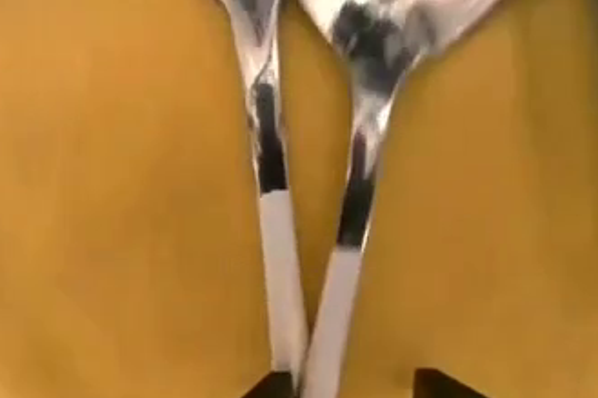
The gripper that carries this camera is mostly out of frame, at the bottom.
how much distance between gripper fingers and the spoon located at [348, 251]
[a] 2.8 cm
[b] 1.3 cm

a

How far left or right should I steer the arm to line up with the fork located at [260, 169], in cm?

left by 1.5 cm

